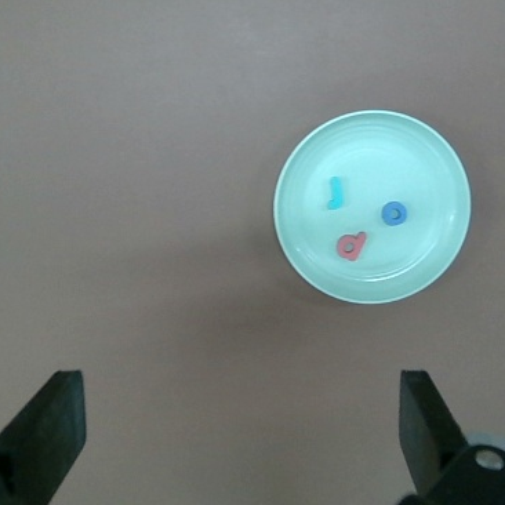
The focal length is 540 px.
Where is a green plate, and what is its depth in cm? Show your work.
Location: (373, 188)
Opposite edges: (273, 206), (469, 206)
Size in pixels = 469 - 273 = 196 px
Real size ≈ 19.8 cm
Depth = focal length · real size / size in pixels = 540 · 19.8 / 196 = 54.6 cm
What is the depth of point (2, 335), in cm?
57.3
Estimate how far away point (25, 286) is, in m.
0.567
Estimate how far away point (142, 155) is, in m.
0.554
